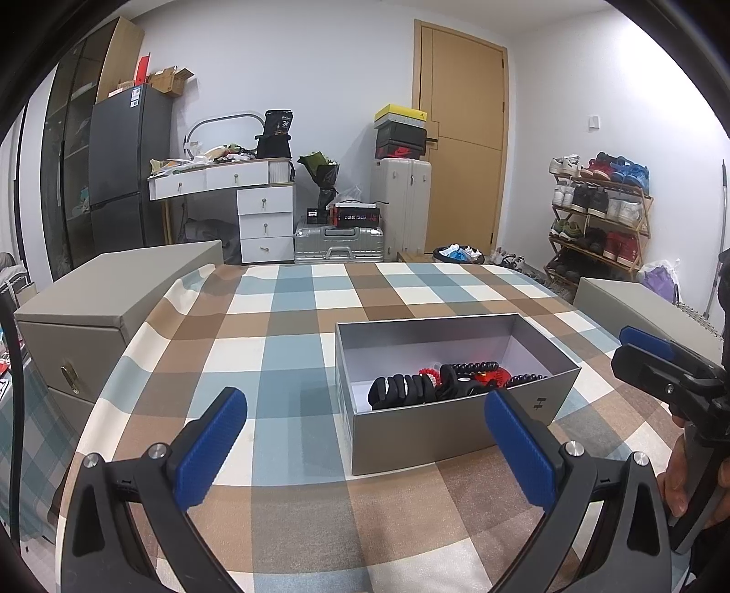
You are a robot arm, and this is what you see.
(1) How far does pixel [200, 106] lie from the point of view of this shot in feet? Round it.
Solution: Maybe 5 ft.
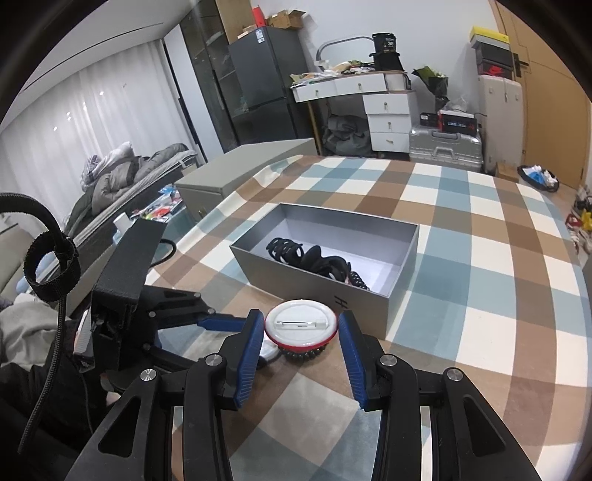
(2) How far does pixel [319, 212] lie from the point of view of this shot in feet? Round it.
Solution: Maybe 1 ft.
